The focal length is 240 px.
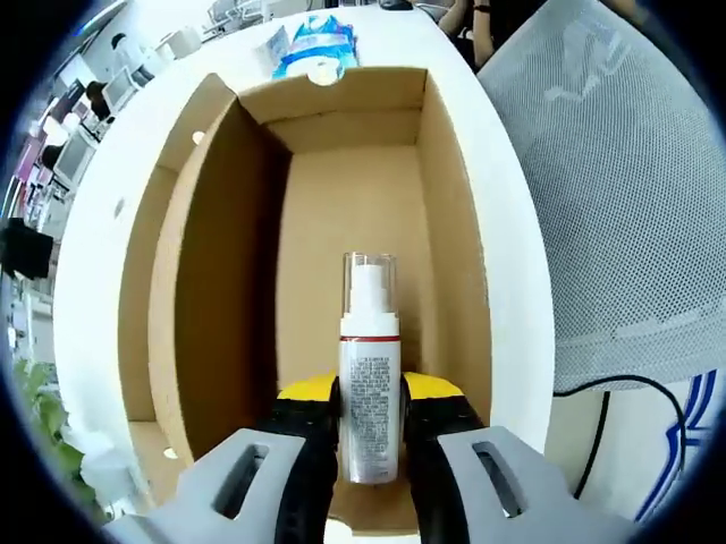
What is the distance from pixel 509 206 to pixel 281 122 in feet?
0.743

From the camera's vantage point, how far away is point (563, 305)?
0.608ft

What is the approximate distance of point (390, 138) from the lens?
0.673 feet

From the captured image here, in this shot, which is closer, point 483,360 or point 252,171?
point 483,360

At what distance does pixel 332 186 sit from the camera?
20.6 centimetres

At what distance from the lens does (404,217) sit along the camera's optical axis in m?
0.199

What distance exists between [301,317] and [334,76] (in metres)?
0.262

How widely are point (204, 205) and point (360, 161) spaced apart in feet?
0.479

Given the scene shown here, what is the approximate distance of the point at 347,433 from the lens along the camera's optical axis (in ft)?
0.290

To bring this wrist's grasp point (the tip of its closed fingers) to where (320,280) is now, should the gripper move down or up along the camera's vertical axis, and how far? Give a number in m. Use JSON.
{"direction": "up", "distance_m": 0.042}

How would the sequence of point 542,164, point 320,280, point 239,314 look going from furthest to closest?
point 542,164 → point 320,280 → point 239,314

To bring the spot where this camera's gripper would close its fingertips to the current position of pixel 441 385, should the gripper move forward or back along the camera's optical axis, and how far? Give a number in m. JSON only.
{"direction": "back", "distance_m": 0.034}

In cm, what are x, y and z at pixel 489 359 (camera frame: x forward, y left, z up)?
(8.8, -5.0, -3.8)

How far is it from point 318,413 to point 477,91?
0.389 meters

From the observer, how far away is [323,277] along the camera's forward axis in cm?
18.7

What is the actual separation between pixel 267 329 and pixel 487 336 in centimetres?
15.9

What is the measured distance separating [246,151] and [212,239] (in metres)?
0.083

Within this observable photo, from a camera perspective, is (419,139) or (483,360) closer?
(483,360)

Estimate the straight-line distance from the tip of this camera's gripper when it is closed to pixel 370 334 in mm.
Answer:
32

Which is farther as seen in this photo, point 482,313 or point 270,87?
point 270,87

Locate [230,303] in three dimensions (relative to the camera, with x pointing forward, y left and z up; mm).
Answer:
(144, 97, -23)

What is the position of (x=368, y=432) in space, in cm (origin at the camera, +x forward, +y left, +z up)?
(8.7, 0.2, -7.1)

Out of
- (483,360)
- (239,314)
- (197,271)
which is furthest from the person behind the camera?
(239,314)

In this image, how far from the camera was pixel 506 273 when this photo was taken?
0.188 metres

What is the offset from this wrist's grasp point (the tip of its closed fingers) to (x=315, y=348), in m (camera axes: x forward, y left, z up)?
(0.050, 0.040, -0.010)

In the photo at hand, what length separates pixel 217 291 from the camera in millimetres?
131

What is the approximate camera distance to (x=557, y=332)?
183mm
